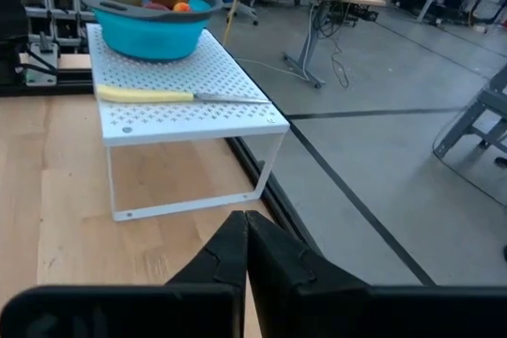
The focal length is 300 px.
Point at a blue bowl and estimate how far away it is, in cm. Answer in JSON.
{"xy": [150, 34], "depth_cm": 37.8}
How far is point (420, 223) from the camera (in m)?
1.750
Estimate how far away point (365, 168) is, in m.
2.070
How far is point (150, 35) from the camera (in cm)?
38.0
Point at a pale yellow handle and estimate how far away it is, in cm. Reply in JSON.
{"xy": [121, 95], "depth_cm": 33.8}
